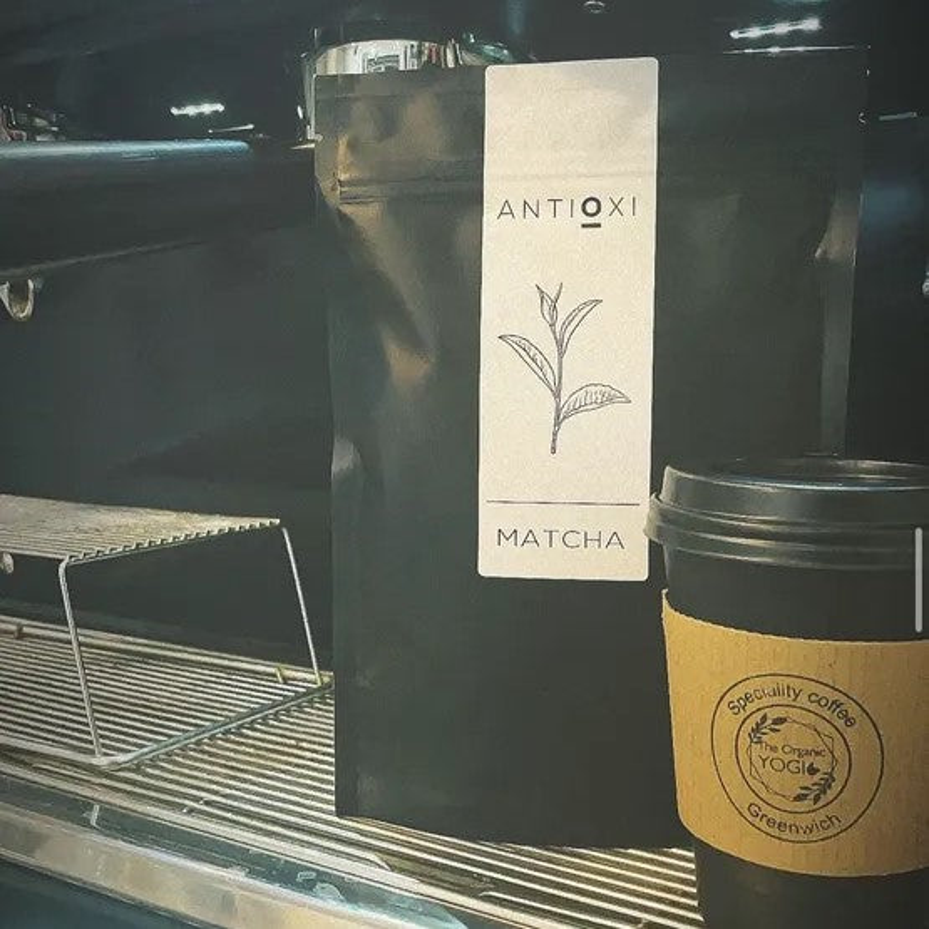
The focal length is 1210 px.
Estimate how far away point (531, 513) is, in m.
0.605
